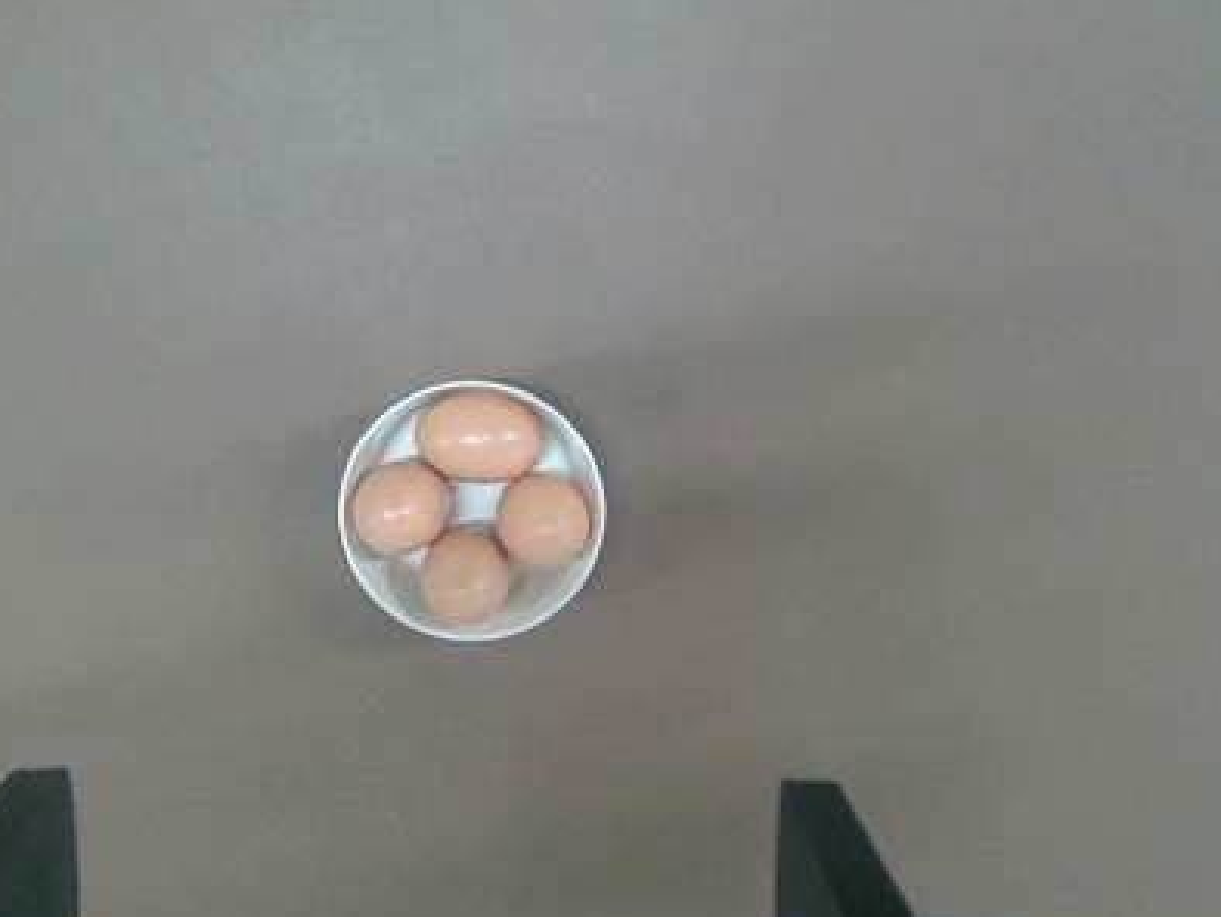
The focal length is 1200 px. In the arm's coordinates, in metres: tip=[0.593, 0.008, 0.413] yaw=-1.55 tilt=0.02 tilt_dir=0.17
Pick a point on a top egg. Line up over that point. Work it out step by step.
Top egg: pixel (478, 435)
Where the gripper would land: (486, 424)
Gap right in the image ~ -0.003 m
Gap up in the image ~ -0.005 m
Image right, in the arm's axes = (cos(yaw), sin(yaw)) = (cos(-1.55), sin(-1.55)) = (0.021, -1.000)
Image up, in the arm's axes = (-sin(yaw), cos(yaw)) = (1.000, 0.021)
Move = gap right * image right + gap up * image up = -0.003 * (0.021, -1.000) + (-0.005) * (1.000, 0.021) = (-0.005, 0.003) m
Target = tip + move = (0.593, 0.008) + (-0.005, 0.003) = (0.588, 0.011) m
Length of the move = sqrt((-0.005)**2 + 0.003**2) = 0.006 m
Lined up before the move (within 0.02 m)? 0.006 < 0.02, so yes
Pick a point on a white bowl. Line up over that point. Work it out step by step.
White bowl: pixel (540, 596)
Where the gripper would land: (486, 424)
Gap right in the image ~ 0.023 m
Gap up in the image ~ -0.081 m
Image right, in the arm's axes = (cos(yaw), sin(yaw)) = (cos(-1.55), sin(-1.55)) = (0.021, -1.000)
Image up, in the arm's axes = (-sin(yaw), cos(yaw)) = (1.000, 0.021)
Move = gap right * image right + gap up * image up = 0.023 * (0.021, -1.000) + (-0.081) * (1.000, 0.021) = (-0.081, -0.025) m
Target = tip + move = (0.593, 0.008) + (-0.081, -0.025) = (0.512, -0.017) m
Length of the move = sqrt((-0.081)**2 + (-0.025)**2) = 0.085 m
Lined up before the move (within 0.02 m)? 0.085 >= 0.02, so no
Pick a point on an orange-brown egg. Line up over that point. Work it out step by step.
Orange-brown egg: pixel (463, 580)
Where the gripper would land: (486, 424)
Gap right in the image ~ -0.011 m
Gap up in the image ~ -0.070 m
Image right, in the arm's axes = (cos(yaw), sin(yaw)) = (cos(-1.55), sin(-1.55)) = (0.021, -1.000)
Image up, in the arm's axes = (-sin(yaw), cos(yaw)) = (1.000, 0.021)
Move = gap right * image right + gap up * image up = -0.011 * (0.021, -1.000) + (-0.070) * (1.000, 0.021) = (-0.070, 0.010) m
Target = tip + move = (0.593, 0.008) + (-0.070, 0.010) = (0.523, 0.018) m
Length of the move = sqrt((-0.070)**2 + 0.010**2) = 0.071 m
Lined up before the move (within 0.02 m)? 0.071 >= 0.02, so no
